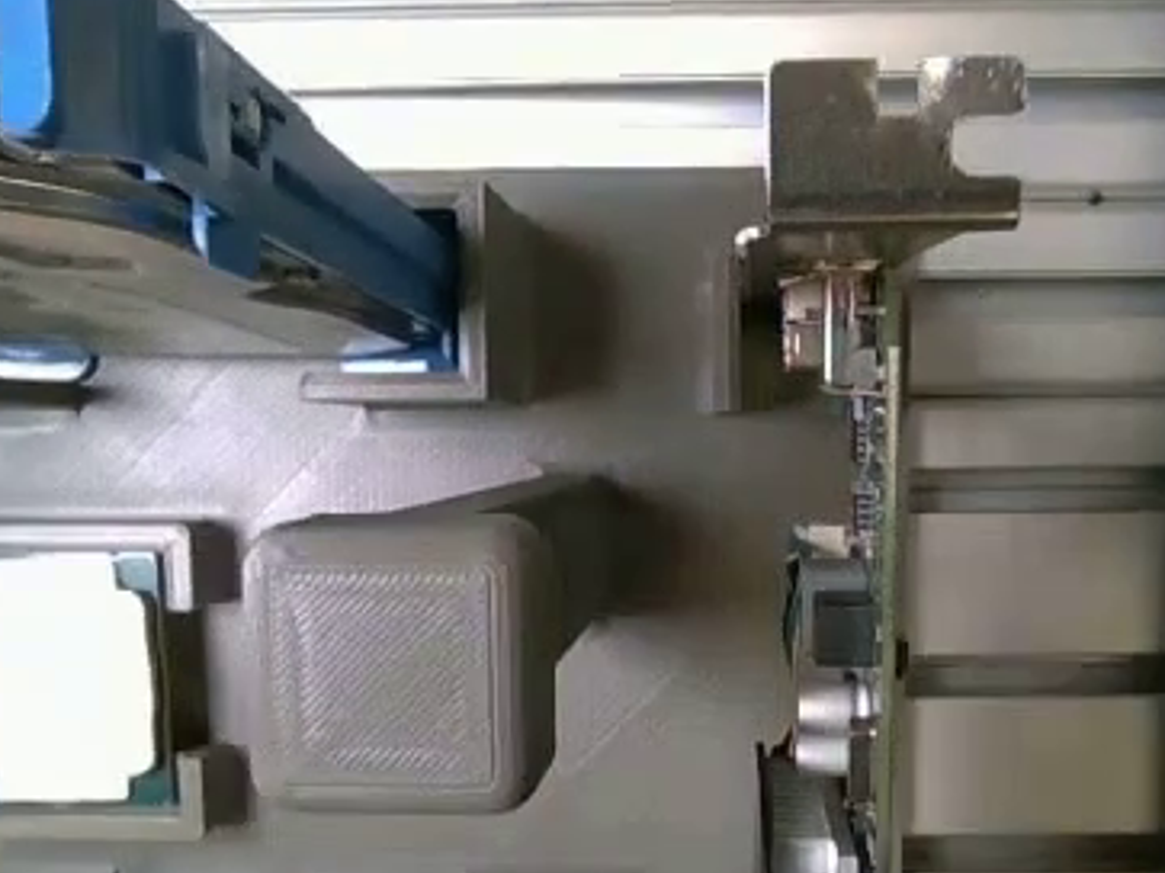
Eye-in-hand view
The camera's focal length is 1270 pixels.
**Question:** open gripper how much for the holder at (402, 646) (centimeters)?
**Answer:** 2.9 centimeters

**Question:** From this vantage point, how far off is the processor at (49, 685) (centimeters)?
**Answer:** 25.1 centimeters

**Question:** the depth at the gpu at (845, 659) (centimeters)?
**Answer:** 14.9 centimeters

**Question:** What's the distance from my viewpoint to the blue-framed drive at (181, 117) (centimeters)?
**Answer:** 11.0 centimeters

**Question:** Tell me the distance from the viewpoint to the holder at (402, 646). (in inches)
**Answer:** 4.8 inches

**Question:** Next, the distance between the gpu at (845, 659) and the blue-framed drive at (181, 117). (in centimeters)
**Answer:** 8.9 centimeters

